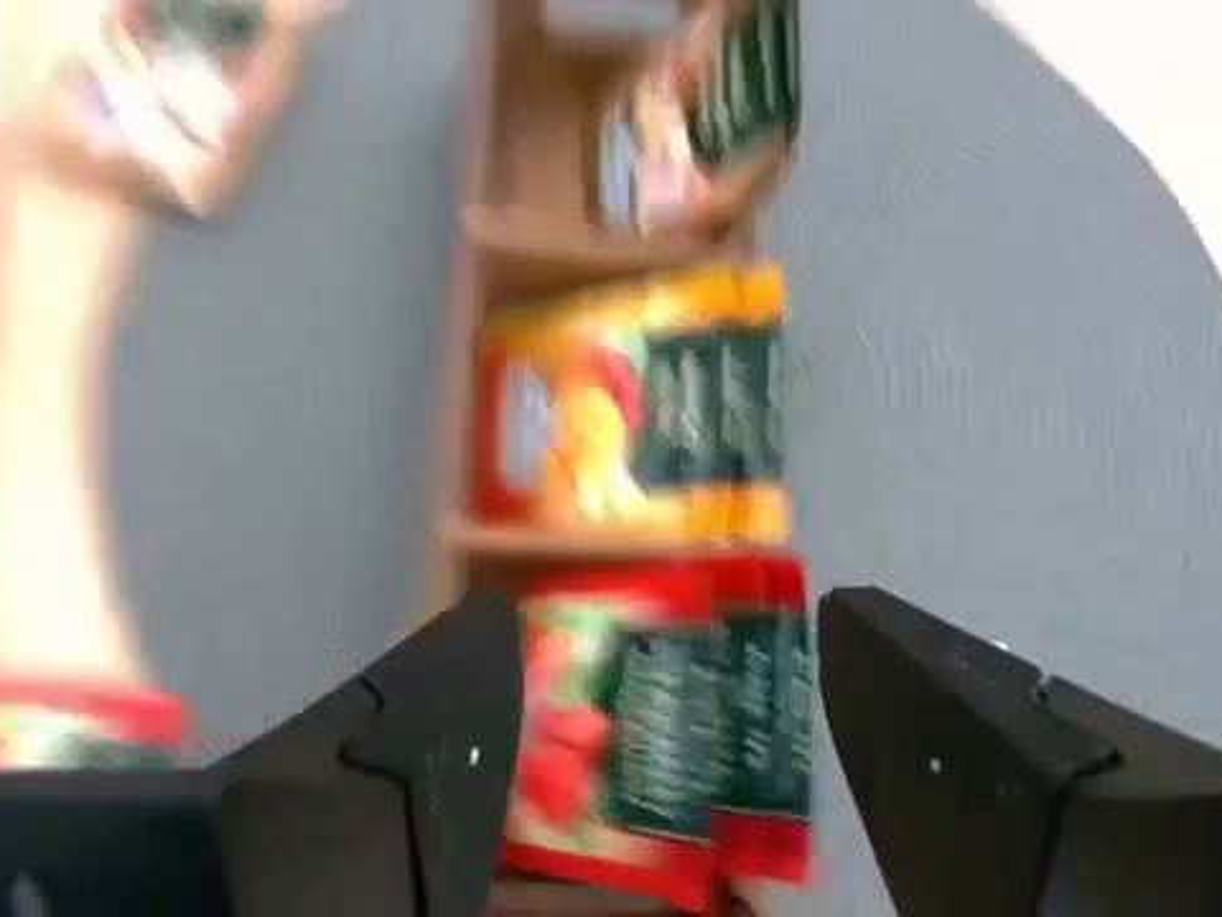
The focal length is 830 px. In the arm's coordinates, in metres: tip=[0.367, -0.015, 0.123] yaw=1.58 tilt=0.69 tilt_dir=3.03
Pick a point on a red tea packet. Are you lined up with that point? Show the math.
Red tea packet: at (650, 719)
Going straight down, the gripper lands at: (606, 651)
Gap right in the picture ~ 0.009 m
Gap up in the picture ~ -0.013 m
Picture right, in the arm's axes = (cos(yaw), sin(yaw)) = (cos(1.58), sin(1.58)) = (-0.009, 1.000)
Picture up, in the arm's axes = (-sin(yaw), cos(yaw)) = (-1.000, -0.009)
Move = gap right * picture right + gap up * picture up = 0.009 * (-0.009, 1.000) + (-0.013) * (-1.000, -0.009) = (0.013, 0.009) m
New position = tip + move = (0.367, -0.015) + (0.013, 0.009) = (0.380, -0.006) m
Length of the move = sqrt(0.013**2 + 0.009**2) = 0.016 m
Lined up (within 0.02 m)? 0.016 < 0.02, so yes
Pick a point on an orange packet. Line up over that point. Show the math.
Orange packet: at (635, 406)
Going straight down, the gripper lands at: (606, 651)
Gap right in the picture ~ 0.007 m
Gap up in the picture ~ 0.055 m
Picture right, in the arm's axes = (cos(yaw), sin(yaw)) = (cos(1.58), sin(1.58)) = (-0.009, 1.000)
Picture up, in the arm's axes = (-sin(yaw), cos(yaw)) = (-1.000, -0.009)
Move = gap right * picture right + gap up * picture up = 0.007 * (-0.009, 1.000) + 0.055 * (-1.000, -0.009) = (-0.055, 0.007) m
New position = tip + move = (0.367, -0.015) + (-0.055, 0.007) = (0.312, -0.008) m
Length of the move = sqrt((-0.055)**2 + 0.007**2) = 0.055 m
Lined up before moving (within 0.02 m)? 0.055 >= 0.02, so no
